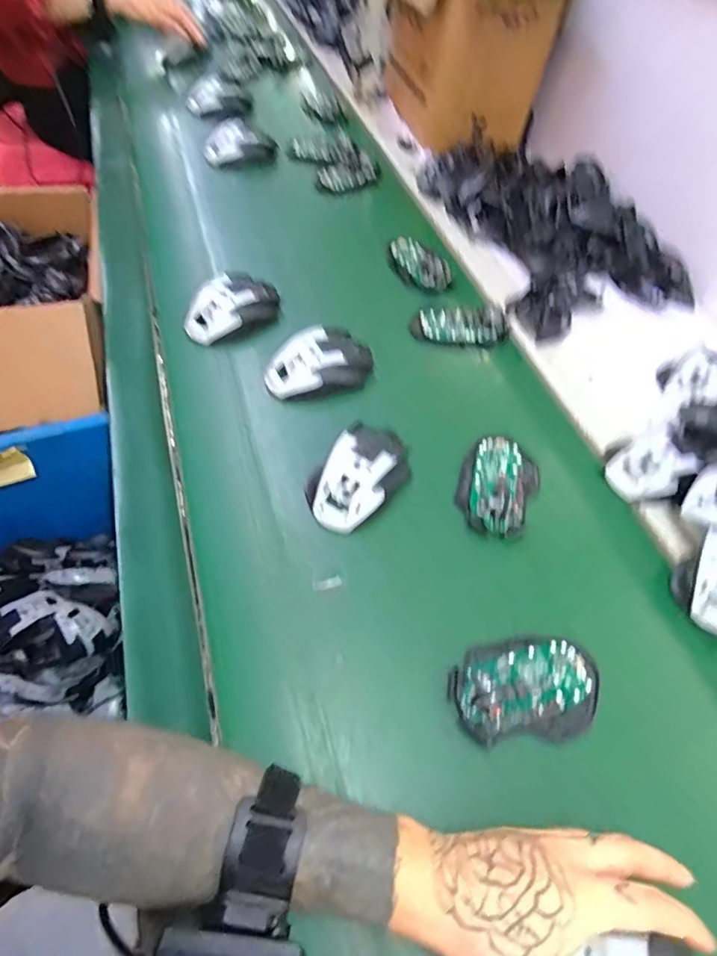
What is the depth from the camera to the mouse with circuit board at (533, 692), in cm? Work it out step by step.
Edge pixels: (447, 692), (599, 692)
Actual span across the line of sight: about 11.0 cm
Apparent span = 599 - 447 = 152 px
Focal length: about 530 px
Distance = focal length * actual span / apparent span = 530 * 11.0 / 152 = 38.4 cm
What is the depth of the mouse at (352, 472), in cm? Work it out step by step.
Edge pixels: (393, 433), (320, 526)
Actual span across the line of sight: about 10.5 cm
Apparent span = sqrt((393 - 320)^2 + (526 - 433)^2) = 118 px
Distance = focal length * actual span / apparent span = 530 * 10.5 / 118 = 47.2 cm
